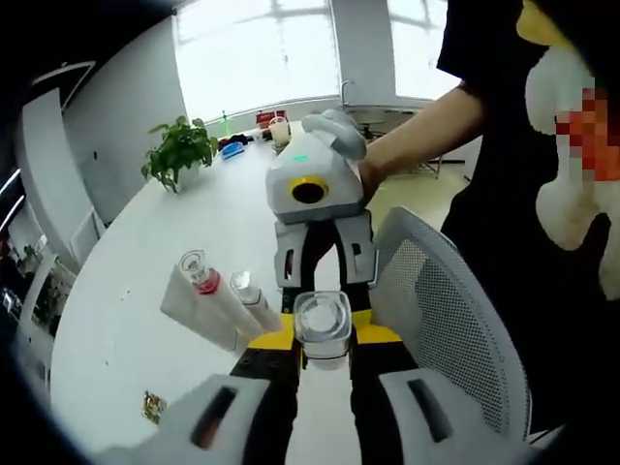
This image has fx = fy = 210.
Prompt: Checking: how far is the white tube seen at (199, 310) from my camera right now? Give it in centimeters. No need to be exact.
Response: 20

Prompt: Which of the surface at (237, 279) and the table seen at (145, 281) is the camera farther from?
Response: table seen at (145, 281)

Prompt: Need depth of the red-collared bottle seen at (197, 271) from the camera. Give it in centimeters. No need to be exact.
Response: 22

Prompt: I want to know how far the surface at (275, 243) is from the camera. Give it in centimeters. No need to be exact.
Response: 47

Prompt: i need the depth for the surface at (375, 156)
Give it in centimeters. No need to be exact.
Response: 23

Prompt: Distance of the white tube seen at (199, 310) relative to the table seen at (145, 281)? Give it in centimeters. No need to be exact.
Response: 39

